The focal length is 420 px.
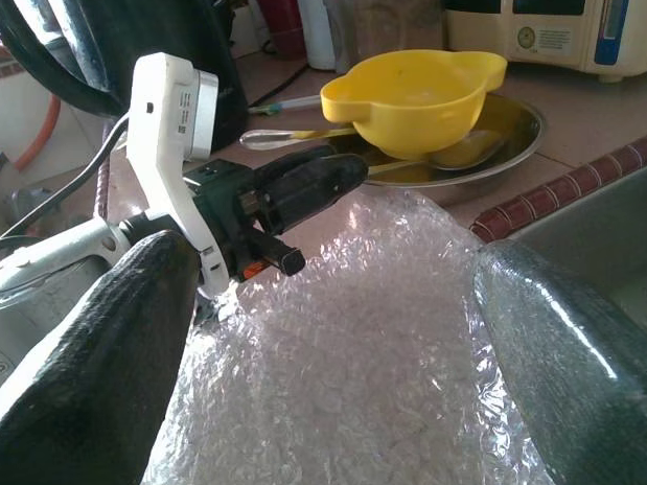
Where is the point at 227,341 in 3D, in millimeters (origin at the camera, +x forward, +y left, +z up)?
(208, 48, -49)

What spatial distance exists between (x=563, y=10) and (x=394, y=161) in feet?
0.66

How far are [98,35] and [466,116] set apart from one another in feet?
1.10

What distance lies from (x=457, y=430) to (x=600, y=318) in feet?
0.30

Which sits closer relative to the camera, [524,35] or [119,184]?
[524,35]

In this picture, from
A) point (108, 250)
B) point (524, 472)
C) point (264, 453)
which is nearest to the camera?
point (524, 472)

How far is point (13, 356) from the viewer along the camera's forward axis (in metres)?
0.16

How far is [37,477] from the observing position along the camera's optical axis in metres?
0.05

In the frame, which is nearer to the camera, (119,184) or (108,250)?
(108,250)

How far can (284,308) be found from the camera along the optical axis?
21.3cm

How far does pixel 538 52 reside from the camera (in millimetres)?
383

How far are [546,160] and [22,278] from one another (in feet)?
1.05

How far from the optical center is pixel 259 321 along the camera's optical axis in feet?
0.69

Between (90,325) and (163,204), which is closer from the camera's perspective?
(90,325)

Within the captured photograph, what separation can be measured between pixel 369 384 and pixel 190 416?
8.1cm

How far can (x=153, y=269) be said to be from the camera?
7.8 centimetres

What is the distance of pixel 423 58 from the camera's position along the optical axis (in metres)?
0.33

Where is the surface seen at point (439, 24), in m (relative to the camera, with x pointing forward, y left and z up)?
(0.460, -0.128, 0.241)

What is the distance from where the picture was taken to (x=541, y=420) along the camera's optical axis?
0.07 m

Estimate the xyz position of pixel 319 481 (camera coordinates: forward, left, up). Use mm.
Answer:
(140, 2, -80)

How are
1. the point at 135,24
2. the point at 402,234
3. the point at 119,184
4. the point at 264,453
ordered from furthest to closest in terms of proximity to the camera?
the point at 119,184, the point at 135,24, the point at 402,234, the point at 264,453

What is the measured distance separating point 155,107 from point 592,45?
349 millimetres

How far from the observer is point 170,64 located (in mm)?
173
